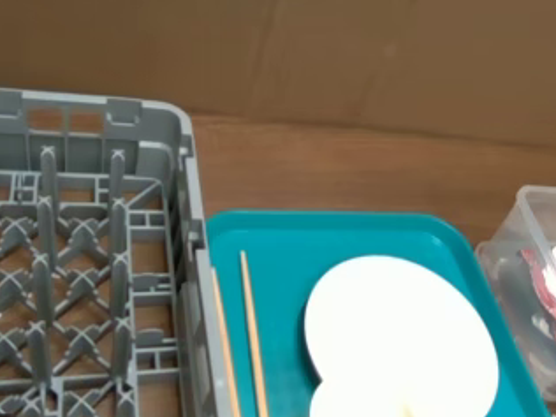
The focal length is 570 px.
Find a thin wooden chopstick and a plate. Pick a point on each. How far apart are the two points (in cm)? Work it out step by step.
Thin wooden chopstick: pixel (247, 289), depth ≈ 51.9 cm
Plate: pixel (396, 329), depth ≈ 54.2 cm
Difference across the image ≈ 14.5 cm
Depth difference = 54.2 − 51.9 = 2.3 cm
Distance = √(difference across the image² + depth difference²) = √(14.5² + 2.3²) = 14.7 cm
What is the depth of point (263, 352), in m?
0.488
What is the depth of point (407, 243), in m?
0.622
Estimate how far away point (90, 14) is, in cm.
54.3
